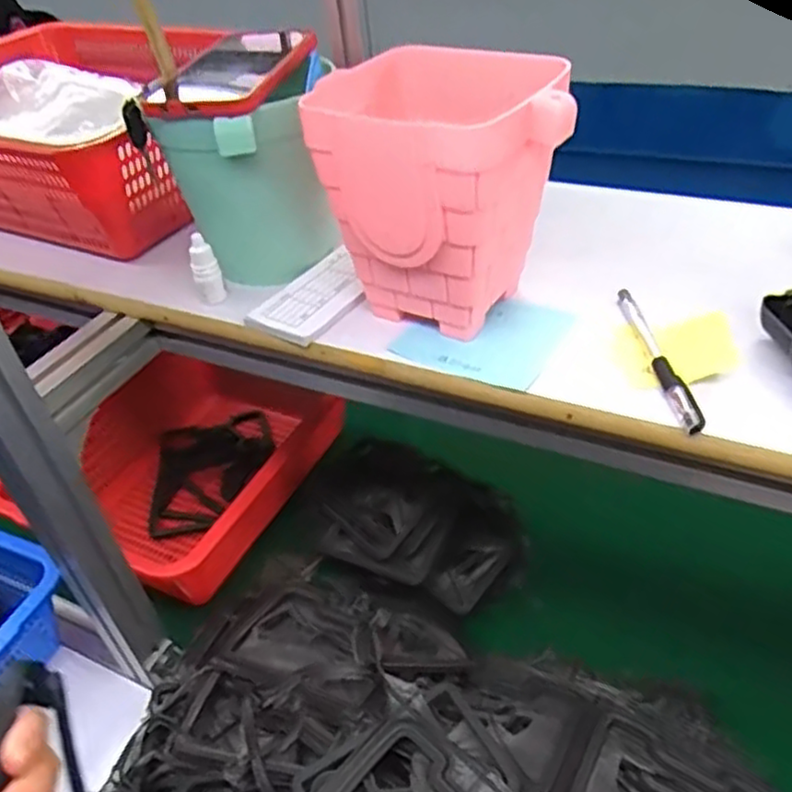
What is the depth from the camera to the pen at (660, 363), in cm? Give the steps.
Edge pixels: (620, 290), (698, 432)
Physical span across the line of sight ≈ 10.5 cm
Span in pixels = √((698 - 620)² + (432 - 290)²) = 162 px
Focal length ≈ 730 px
Distance = focal length × physical span / span in pixels = 730 × 10.5 / 162 = 47.3 cm
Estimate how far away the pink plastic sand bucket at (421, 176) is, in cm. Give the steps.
Edge pixels: (454, 48), (454, 338)
Physical span across the line of sight ≈ 20.0 cm
Span in pixels = 338 - 48 = 290 px
Distance = focal length × physical span / span in pixels = 730 × 20.0 / 290 = 50.3 cm
